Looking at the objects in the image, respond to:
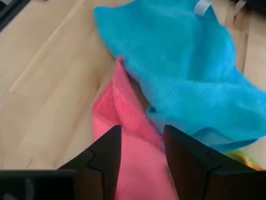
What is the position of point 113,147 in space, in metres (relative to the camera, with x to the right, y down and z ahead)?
(-0.008, 0.020, 0.075)

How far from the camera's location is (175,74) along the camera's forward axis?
231 mm

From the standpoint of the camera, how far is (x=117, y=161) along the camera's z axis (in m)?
0.085

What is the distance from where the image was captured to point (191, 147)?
0.076 meters

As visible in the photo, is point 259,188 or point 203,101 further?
point 203,101

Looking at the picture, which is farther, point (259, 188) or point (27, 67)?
point (27, 67)

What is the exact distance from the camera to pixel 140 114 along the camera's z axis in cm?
20.1

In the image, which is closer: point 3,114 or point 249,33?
point 3,114

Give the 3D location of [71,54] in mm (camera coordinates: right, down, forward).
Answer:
(-82, -61, 236)

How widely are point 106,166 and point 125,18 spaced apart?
0.250 m

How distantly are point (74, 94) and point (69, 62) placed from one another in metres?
0.045

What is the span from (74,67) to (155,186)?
168mm

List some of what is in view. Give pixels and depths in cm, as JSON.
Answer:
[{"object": "pink towel", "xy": [132, 150], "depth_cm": 18.7}]

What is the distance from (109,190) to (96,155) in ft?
0.052

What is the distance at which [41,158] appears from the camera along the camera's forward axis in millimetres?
181

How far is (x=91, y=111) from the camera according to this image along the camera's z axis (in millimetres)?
210

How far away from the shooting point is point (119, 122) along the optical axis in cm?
20.1

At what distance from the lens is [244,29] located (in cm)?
31.6
